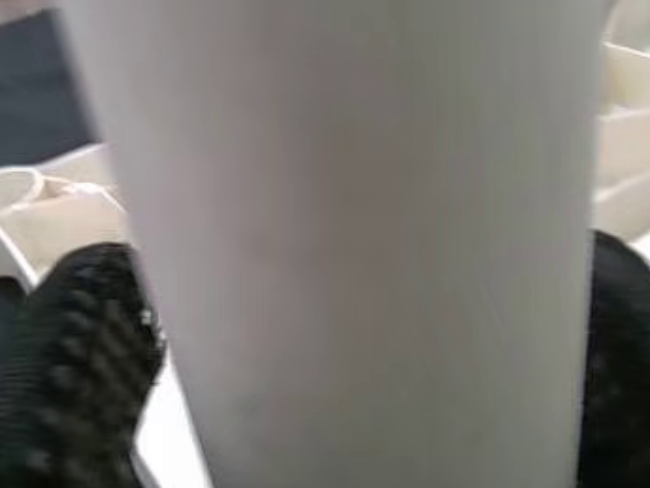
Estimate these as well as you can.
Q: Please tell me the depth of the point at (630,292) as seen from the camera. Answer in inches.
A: About 2.9 in.
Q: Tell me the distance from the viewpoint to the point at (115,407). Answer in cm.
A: The point at (115,407) sits about 7.5 cm away.
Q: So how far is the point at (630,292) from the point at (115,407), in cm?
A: approx 5.1 cm
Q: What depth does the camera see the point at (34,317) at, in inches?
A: Roughly 2.9 in.
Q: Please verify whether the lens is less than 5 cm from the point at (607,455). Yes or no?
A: No
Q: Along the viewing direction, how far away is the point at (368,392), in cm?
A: Estimated at 5.7 cm.
